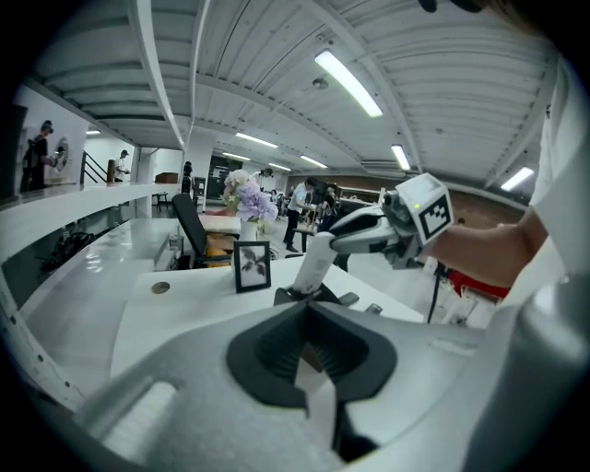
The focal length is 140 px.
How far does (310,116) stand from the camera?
2.472 m

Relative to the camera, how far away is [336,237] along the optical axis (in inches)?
8.76

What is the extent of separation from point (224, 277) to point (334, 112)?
10.499 feet

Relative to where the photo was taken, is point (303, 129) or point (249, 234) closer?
point (249, 234)

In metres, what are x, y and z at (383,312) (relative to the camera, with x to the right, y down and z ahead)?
(0.279, 0.269, 0.392)

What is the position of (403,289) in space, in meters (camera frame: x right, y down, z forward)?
(1.802, 0.997, 2.039)

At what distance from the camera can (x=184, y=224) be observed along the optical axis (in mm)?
617

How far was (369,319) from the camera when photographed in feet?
0.233

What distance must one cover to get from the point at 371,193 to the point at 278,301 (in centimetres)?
507.2

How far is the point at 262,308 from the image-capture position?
343mm

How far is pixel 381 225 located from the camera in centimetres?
20.1

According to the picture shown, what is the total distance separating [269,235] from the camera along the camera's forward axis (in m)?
3.437

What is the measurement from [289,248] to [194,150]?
450.1cm

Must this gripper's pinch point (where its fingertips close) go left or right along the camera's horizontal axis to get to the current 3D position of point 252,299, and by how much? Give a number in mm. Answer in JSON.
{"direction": "left", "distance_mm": 149}

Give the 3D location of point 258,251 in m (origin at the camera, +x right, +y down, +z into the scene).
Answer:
(-0.134, 0.055, 0.426)

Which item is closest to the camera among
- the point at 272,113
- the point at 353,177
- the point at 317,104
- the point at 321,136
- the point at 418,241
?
the point at 418,241

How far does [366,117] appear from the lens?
6.705 ft

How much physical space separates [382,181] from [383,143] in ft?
5.701

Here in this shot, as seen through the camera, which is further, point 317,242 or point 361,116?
point 361,116

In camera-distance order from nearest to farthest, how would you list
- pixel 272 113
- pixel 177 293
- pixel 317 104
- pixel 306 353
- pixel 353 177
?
pixel 306 353 → pixel 177 293 → pixel 317 104 → pixel 272 113 → pixel 353 177

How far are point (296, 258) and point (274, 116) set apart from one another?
11.416 ft

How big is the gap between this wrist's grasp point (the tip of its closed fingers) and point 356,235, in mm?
133

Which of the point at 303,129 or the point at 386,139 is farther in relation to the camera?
the point at 303,129

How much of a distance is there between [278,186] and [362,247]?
549.2cm

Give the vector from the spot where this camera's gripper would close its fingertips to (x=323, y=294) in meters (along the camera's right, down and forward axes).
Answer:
(0.039, 0.079, 0.176)

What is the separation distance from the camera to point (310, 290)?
27.1cm

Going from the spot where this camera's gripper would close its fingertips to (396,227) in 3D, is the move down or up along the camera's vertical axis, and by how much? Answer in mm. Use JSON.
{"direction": "up", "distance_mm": 63}
